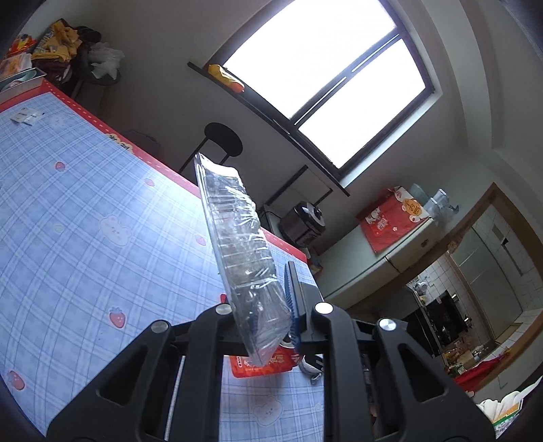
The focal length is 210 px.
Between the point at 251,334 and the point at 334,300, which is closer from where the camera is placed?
the point at 251,334

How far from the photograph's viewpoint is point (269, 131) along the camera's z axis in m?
1.260

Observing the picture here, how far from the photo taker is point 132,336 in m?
0.202

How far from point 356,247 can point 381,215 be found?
1.202ft

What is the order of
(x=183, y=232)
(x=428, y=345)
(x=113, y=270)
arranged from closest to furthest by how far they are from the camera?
(x=113, y=270)
(x=183, y=232)
(x=428, y=345)

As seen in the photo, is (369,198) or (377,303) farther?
(377,303)

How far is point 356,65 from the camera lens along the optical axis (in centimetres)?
111.9

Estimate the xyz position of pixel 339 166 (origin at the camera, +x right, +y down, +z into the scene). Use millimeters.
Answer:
(609, -463, 1774)

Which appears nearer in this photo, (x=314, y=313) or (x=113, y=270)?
(x=314, y=313)

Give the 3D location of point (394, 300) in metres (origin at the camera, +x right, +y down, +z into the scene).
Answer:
(2.040, 1.353, 2.852)

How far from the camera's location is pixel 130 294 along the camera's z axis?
0.242m

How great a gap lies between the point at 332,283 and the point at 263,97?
1.617 m

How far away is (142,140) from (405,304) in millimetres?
3866

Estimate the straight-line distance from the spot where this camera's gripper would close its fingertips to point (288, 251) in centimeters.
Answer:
57.0

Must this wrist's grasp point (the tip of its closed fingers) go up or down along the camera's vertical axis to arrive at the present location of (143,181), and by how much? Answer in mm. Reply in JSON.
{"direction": "up", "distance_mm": 119}

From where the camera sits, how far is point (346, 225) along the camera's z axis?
79.37 inches

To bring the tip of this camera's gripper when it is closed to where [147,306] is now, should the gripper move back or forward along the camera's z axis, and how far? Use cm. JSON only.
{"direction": "forward", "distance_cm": 12.2}

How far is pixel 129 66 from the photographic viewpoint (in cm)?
73.3

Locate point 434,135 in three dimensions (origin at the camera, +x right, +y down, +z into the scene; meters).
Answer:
(1.582, -0.806, 1.457)

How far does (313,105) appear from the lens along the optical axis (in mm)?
1311

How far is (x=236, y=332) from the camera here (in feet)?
0.232

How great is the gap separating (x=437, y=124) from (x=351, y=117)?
95.6cm

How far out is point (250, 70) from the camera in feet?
3.556

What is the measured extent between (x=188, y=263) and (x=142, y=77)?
3.766 feet

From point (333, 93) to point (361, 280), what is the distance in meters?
1.486

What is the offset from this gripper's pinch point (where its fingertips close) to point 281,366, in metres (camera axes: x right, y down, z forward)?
(0.015, 0.211, 0.154)

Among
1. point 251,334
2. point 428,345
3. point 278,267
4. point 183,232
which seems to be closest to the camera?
point 251,334
